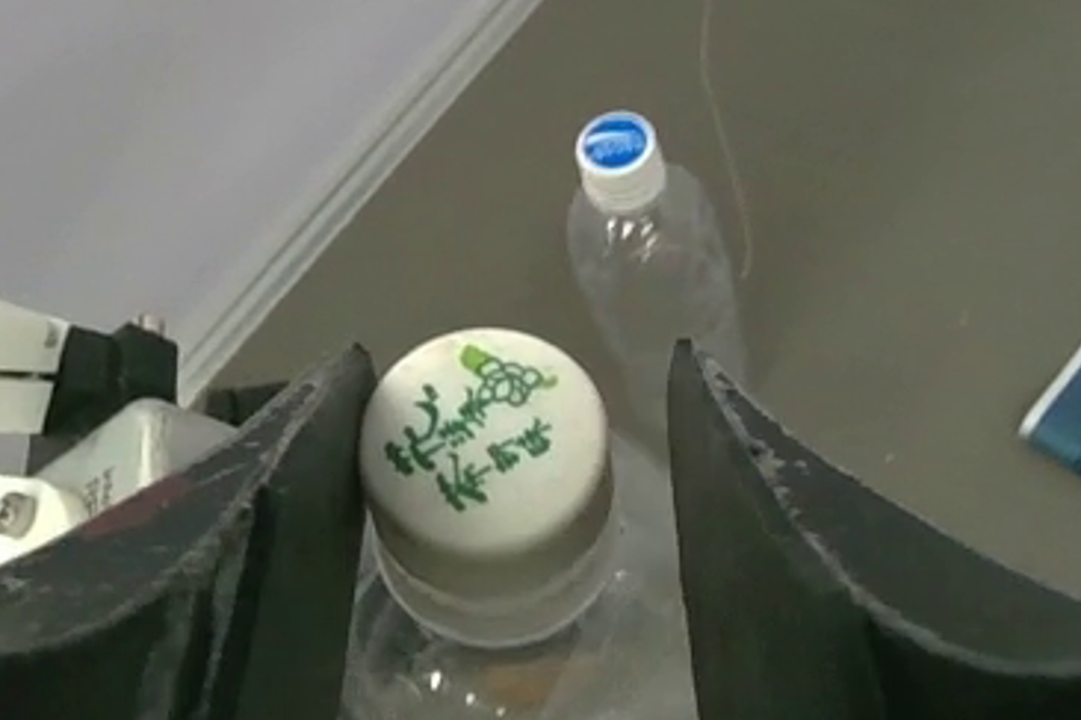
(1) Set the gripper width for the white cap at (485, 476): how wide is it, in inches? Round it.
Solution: ~1 in
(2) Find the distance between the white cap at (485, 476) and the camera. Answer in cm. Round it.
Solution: ~13 cm
